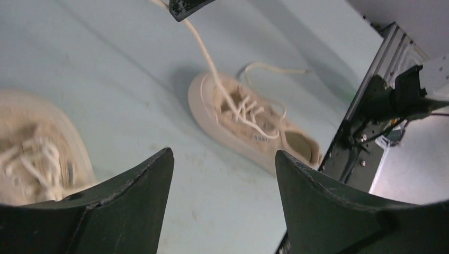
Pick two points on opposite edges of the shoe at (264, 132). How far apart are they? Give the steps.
Physical size ≈ 23.3 cm
Edge pixels: (189, 88), (318, 164)
Apparent size = √((318 − 189)² + (164 − 88)²) = 150 px
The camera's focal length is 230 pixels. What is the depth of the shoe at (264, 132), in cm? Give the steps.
Distance from the camera = focal length × physical size / apparent size = 230 × 23.3 / 150 = 35.7 cm
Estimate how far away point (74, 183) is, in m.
0.26
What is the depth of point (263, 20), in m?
0.49
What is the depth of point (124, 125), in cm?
34.9
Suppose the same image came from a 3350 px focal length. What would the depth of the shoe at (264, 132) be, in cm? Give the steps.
Distance from the camera = focal length × physical size / apparent size = 3350 × 23.3 / 150 = 520.4 cm
